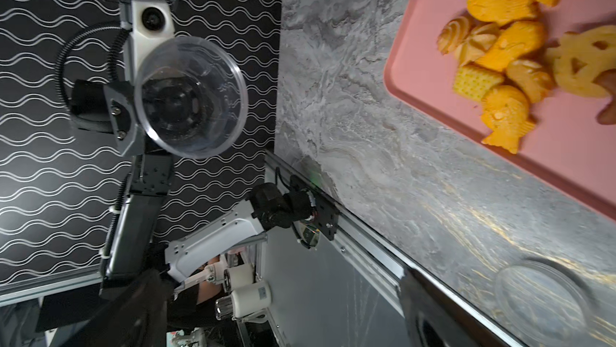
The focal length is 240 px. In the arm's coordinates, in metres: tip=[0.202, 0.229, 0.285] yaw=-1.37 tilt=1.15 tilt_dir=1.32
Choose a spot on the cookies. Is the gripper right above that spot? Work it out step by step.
Cookies: at (511, 56)
Spot straight below the gripper: (563, 201)
Error right in the image ≈ -0.032 m
Error up in the image ≈ 0.123 m
Image right, in the arm's axes = (cos(yaw), sin(yaw)) = (cos(-1.37), sin(-1.37)) = (0.199, -0.980)
Image up, in the arm's axes = (-sin(yaw), cos(yaw)) = (0.980, 0.199)
Move = error right × image right + error up × image up = -0.032 × (0.199, -0.980) + 0.123 × (0.980, 0.199) = (0.114, 0.056) m
Target = tip + move = (0.202, 0.229) + (0.114, 0.056) = (0.316, 0.285) m
Length of the move = √(0.114² + 0.056²) = 0.127 m
Lined up (within 0.02 m)? 0.127 ≥ 0.02, so no
